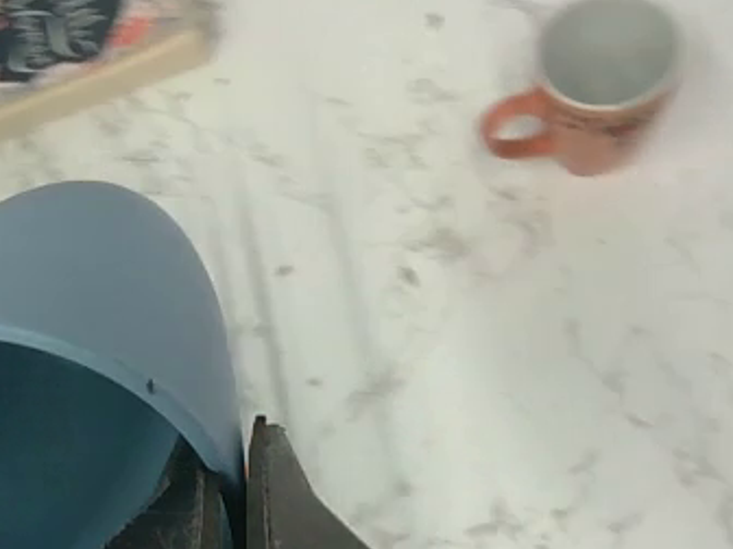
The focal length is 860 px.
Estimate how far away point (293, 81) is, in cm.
55.1
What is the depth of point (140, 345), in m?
0.118
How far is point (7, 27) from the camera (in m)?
0.604
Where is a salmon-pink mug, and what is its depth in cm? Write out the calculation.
Position in the image: (609, 49)
Edges: (543, 156), (647, 0)
Size in the image = √((647 − 543)² + (156 − 0)²) = 187 px
Physical size ≈ 8.9 cm
Distance from the camera = focal length × physical size / size in the image = 860 × 8.9 / 187 = 40.9 cm
